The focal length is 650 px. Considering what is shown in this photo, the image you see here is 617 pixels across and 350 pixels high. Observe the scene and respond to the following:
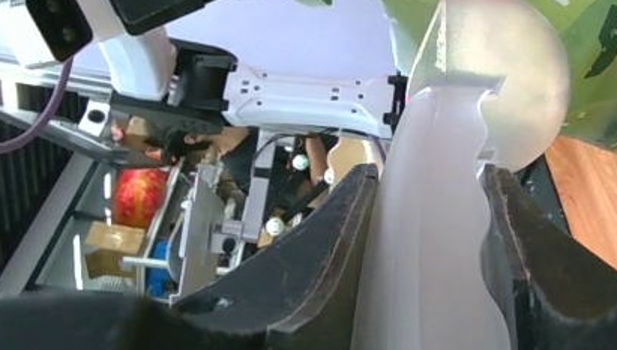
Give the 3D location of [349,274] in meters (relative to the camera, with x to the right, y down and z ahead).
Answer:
(0.007, 0.015, 0.104)

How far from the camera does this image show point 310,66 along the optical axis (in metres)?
1.075

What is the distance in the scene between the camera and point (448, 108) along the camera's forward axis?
0.495 feet

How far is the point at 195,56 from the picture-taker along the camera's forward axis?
0.764 m

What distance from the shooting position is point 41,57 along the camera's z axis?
38.7 cm

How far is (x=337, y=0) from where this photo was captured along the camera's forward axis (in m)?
0.994

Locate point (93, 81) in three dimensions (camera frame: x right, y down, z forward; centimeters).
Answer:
(-31.2, -14.3, 102.5)

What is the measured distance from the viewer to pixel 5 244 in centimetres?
462.8

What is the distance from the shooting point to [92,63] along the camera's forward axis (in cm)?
100.9

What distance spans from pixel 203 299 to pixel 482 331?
0.147ft

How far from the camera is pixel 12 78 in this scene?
1098mm

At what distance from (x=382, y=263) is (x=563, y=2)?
180mm

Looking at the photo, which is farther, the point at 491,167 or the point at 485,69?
the point at 485,69

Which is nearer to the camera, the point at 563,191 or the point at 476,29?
the point at 476,29

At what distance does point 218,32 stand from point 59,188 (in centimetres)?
416.6

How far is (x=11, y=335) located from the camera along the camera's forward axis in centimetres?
3.8

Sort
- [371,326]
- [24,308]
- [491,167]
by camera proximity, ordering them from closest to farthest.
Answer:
[24,308]
[371,326]
[491,167]

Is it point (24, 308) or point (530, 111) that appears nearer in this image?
point (24, 308)

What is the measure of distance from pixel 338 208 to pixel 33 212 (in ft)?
16.598

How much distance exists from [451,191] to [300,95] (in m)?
0.616

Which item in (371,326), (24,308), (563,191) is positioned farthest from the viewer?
(563,191)

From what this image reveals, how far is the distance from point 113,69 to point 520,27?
1.933ft

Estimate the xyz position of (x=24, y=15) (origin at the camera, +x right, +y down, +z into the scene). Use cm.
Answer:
(-15.1, -8.8, 37.4)
